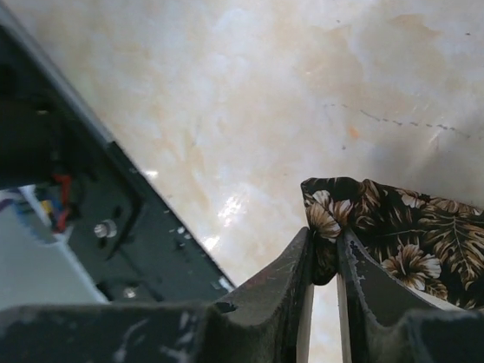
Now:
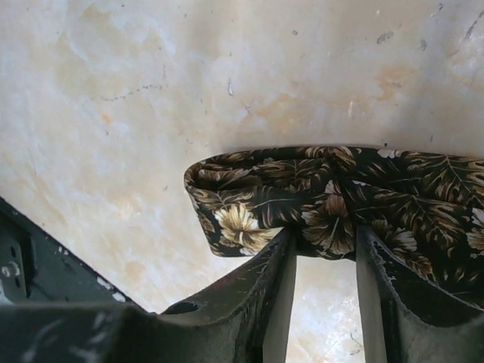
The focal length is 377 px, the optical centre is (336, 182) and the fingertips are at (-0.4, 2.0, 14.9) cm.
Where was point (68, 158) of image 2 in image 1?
[258, 148]
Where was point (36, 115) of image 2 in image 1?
[239, 88]
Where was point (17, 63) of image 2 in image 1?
[247, 27]
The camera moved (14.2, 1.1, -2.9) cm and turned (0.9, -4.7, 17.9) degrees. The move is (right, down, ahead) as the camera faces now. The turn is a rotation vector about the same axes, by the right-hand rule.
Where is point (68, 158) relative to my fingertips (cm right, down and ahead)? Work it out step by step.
Same point in image 1: (258, 148)
Lens distortion: small
Corrected for the turn = (258, 148) rotated by (-0.9, 4.7, -17.9) degrees = (284, 175)
Disparity in x = 284 − 68 = 216 px
Pixels from centre = 284 − 336 = -52 px
Depth = (focal length × move right − pixels from centre × move ahead) ÷ disparity = (377 × 14.2 − (-52) × (-2.9)) ÷ 216 = (5353.4 − 150.8) ÷ 216 = 5202.6 ÷ 216 = 24.1 cm
Right of the camera ≈ -17.4 cm
Down from the camera ≈ -1.5 cm
From the fingertips = (right, down, depth) − fingertips = (-17.4, -1.5, 24.1) − (-0.4, 2.0, 14.9) = (-17.0, -3.5, 9.2) cm
Would the fingertips close on that exact spot? no
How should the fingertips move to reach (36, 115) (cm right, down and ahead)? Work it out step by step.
Same point in image 1: (239, 88)
Lens distortion: small
Corrected for the turn = (239, 88) rotated by (-0.9, 4.7, -17.9) degrees = (249, 125)
Disparity in x = 249 − 36 = 213 px
Pixels from centre = 249 − 336 = -87 px
Depth = (focal length × move right − pixels from centre × move ahead) ÷ disparity = (377 × 14.2 − (-87) × (-2.9)) ÷ 213 = (5353.4 − 252.3) ÷ 213 = 5101.1 ÷ 213 = 23.9 cm
Right of the camera ≈ -19.3 cm
Down from the camera ≈ -4.3 cm
From the fingertips = (right, down, depth) − fingertips = (-19.3, -4.3, 23.9) − (-0.4, 2.0, 14.9) = (-18.9, -6.3, 9.0) cm
Would the fingertips close on that exact spot? no
